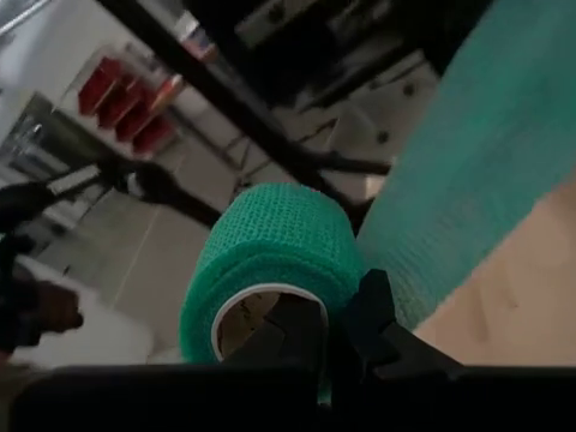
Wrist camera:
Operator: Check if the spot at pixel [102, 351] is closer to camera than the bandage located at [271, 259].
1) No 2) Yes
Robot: 1
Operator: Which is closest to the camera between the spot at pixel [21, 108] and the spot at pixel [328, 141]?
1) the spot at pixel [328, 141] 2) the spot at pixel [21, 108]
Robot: 1
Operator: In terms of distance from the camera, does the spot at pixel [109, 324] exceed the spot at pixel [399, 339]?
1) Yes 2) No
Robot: 1
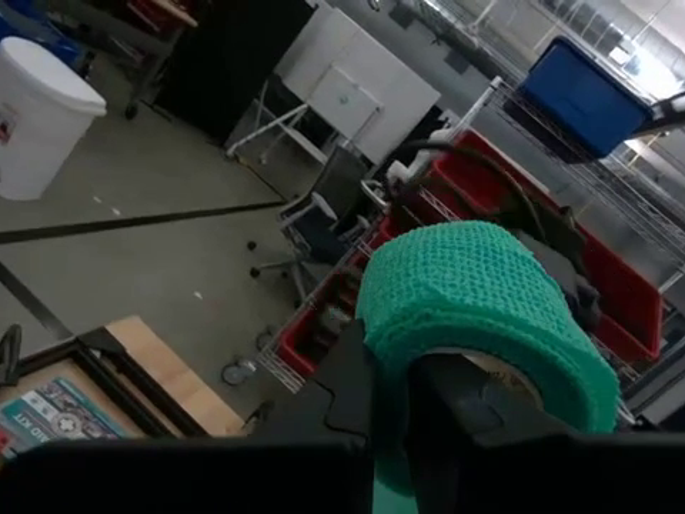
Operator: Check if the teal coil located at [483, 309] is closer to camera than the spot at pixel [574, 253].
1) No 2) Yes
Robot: 2
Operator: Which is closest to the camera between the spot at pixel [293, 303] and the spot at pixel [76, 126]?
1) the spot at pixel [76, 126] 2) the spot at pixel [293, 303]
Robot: 1
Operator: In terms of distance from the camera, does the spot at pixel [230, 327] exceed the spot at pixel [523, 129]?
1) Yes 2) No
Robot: 1
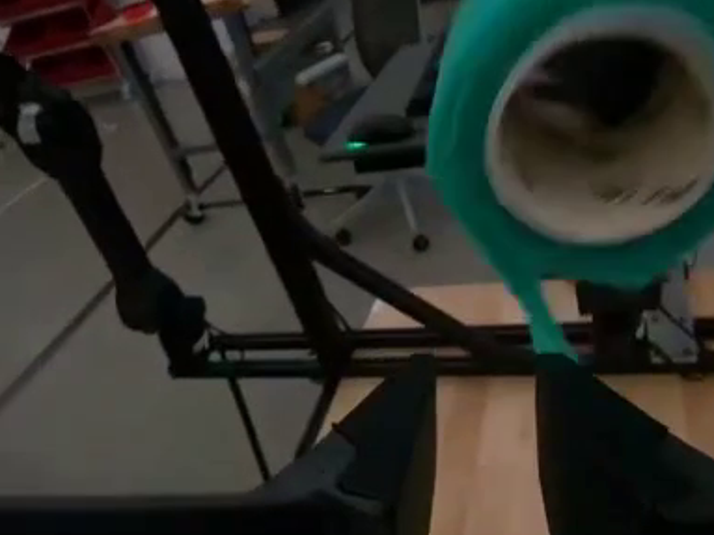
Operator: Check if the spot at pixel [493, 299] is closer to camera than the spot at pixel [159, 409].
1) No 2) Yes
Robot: 2
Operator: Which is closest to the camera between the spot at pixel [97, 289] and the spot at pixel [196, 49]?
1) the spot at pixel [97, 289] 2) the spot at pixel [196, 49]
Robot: 2
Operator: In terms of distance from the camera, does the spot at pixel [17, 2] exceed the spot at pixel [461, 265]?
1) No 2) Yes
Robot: 2
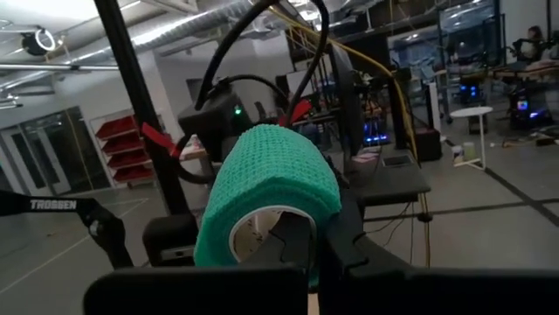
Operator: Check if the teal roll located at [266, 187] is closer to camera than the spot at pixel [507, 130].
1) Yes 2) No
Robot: 1
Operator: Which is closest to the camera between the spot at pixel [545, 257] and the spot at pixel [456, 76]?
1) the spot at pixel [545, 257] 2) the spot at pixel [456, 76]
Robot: 1
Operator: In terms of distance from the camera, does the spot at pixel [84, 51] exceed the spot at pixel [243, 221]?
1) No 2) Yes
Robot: 2
